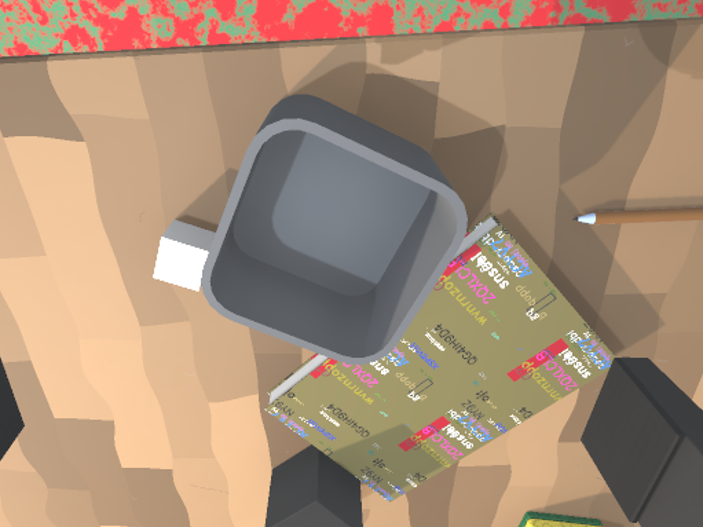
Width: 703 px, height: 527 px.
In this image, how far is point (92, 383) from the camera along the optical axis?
0.341 metres

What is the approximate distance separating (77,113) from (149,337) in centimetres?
14.2

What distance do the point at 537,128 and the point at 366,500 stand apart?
0.987 ft

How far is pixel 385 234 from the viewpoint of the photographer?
29.9 centimetres

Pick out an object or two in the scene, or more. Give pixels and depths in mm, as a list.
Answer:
- book [447,370]: 325 mm
- block [183,255]: 274 mm
- bin [332,233]: 297 mm
- pen [698,213]: 297 mm

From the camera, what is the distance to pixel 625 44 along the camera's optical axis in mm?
265

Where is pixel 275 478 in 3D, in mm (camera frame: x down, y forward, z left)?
(163, 370, 58)

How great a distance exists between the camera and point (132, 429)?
0.361 m

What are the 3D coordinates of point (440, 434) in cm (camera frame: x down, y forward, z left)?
(11.9, 34.8, -6.1)

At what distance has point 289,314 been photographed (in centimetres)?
26.6

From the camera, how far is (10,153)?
273mm

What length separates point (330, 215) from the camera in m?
0.293

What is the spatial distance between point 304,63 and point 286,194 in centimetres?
6.7

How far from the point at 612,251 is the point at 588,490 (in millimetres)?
210

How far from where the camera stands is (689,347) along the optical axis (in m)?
0.345
